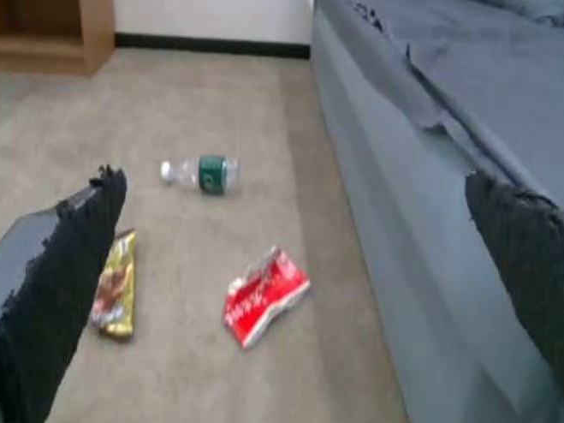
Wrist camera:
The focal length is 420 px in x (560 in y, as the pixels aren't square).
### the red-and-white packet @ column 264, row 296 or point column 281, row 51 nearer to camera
The red-and-white packet @ column 264, row 296.

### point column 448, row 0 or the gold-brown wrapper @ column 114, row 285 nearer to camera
The gold-brown wrapper @ column 114, row 285.

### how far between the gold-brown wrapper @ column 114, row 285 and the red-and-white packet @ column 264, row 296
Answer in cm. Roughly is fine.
About 26 centimeters.

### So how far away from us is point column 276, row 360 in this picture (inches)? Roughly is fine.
About 25 inches.

